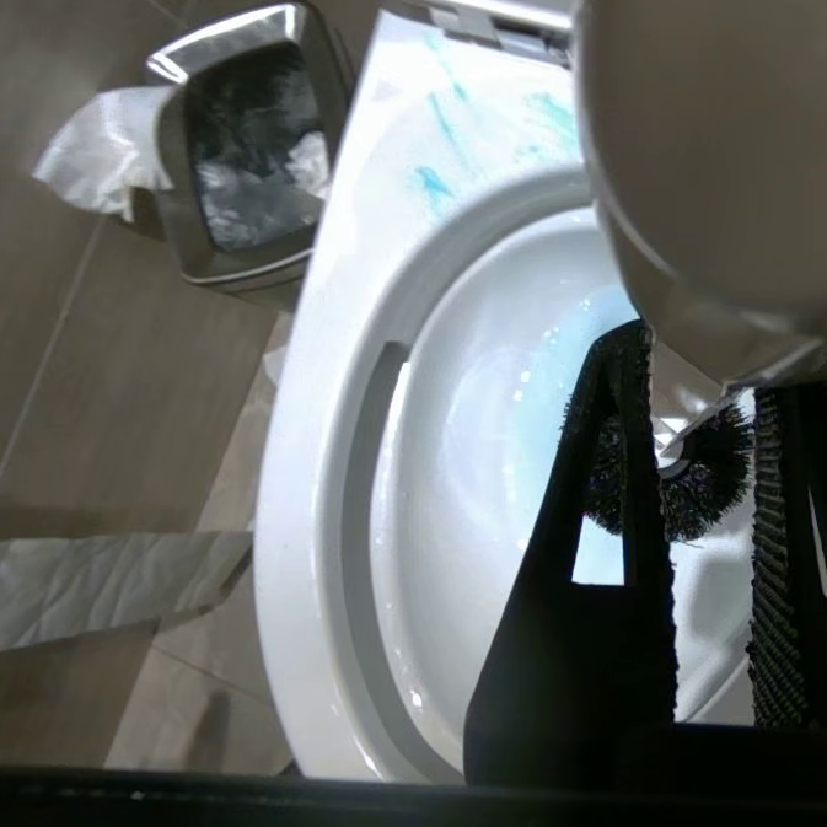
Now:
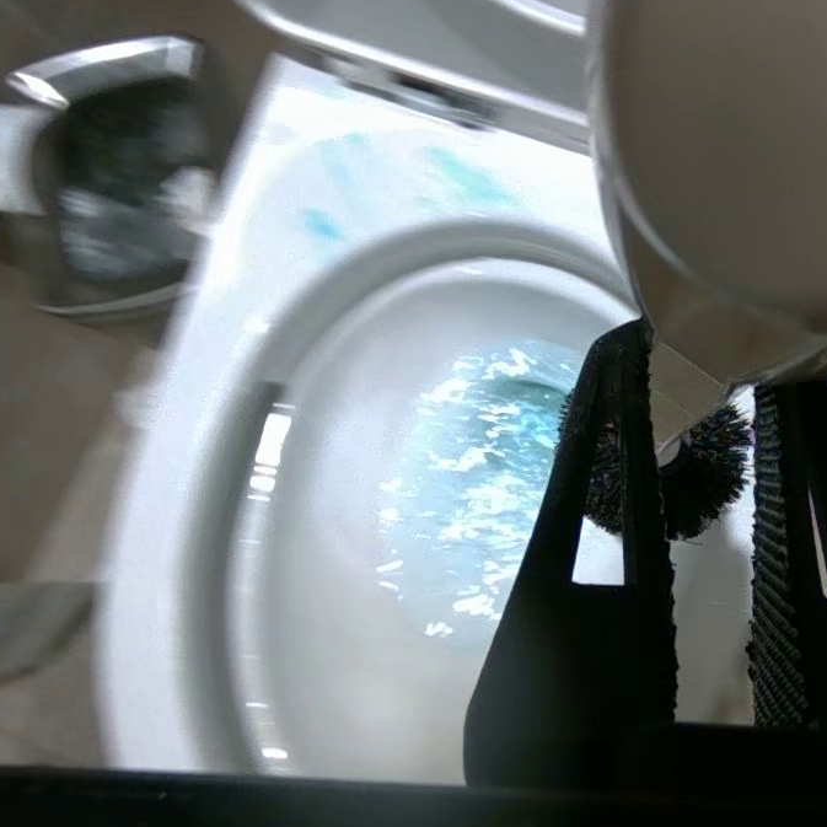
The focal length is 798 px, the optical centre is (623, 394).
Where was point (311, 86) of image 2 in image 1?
[415, 40]
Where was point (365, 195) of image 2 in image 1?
[472, 150]
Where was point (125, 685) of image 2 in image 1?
[280, 631]
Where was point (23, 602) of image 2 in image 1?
[197, 549]
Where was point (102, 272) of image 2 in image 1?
[239, 241]
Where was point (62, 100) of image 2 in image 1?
[183, 75]
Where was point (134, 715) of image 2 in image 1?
[289, 659]
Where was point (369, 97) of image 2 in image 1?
[471, 46]
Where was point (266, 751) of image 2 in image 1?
[408, 696]
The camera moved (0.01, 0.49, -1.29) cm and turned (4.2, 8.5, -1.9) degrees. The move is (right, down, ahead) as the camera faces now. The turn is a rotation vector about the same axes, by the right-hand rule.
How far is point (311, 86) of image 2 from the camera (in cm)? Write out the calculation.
In image 1: (415, 40)
Lens distortion: small
Corrected for the turn = (415, 40) rotated by (-4.2, -8.5, 1.9) degrees = (302, 84)
Disparity in x = 302 - 311 = -9 px, too small to triangulate
Depth by eye ≈ 48.5 cm
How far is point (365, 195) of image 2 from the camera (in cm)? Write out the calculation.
In image 1: (472, 150)
Lens distortion: small
Corrected for the turn = (472, 150) rotated by (-4.2, -8.5, 1.9) degrees = (357, 198)
Disparity in x = 357 - 365 = -8 px, too small to triangulate
Depth by eye ≈ 47.6 cm
